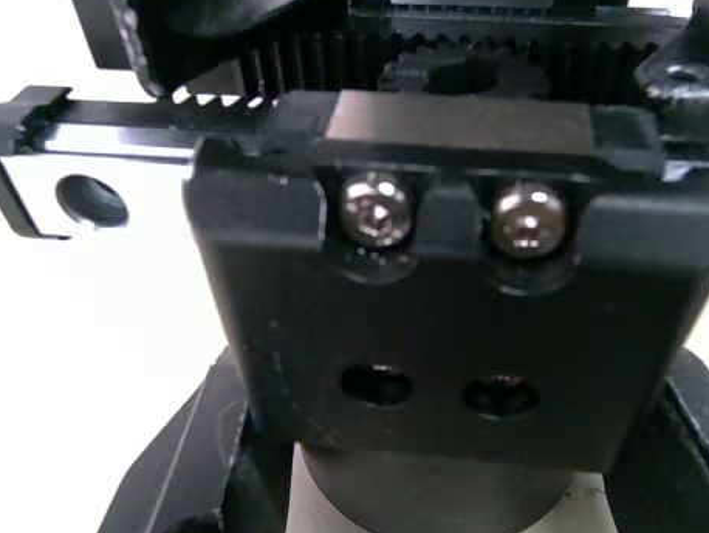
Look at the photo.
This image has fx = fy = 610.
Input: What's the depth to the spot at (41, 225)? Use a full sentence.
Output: Along the camera's viewing axis, the spot at (41, 225) is 6.3 cm out.
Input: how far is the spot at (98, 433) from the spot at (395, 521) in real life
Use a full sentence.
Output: In the real scene, the spot at (395, 521) and the spot at (98, 433) are separated by 5.3 cm, point to point.
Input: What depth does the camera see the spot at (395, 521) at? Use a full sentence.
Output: Seen from the camera, the spot at (395, 521) lies at a depth of 8.1 cm.
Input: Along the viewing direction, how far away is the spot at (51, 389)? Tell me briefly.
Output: The depth at the spot at (51, 389) is 10.9 cm.
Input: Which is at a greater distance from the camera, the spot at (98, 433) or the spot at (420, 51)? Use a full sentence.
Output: Of the spot at (98, 433) and the spot at (420, 51), the more remote from the camera is the spot at (98, 433).
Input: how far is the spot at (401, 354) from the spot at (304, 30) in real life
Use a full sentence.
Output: The 3D distance between the spot at (304, 30) and the spot at (401, 354) comes to 3.8 cm.
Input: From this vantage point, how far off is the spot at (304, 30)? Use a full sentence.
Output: The camera sees the spot at (304, 30) at a depth of 6.8 cm.
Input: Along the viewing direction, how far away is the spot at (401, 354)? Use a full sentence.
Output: The range from the camera to the spot at (401, 354) is 5.3 cm.
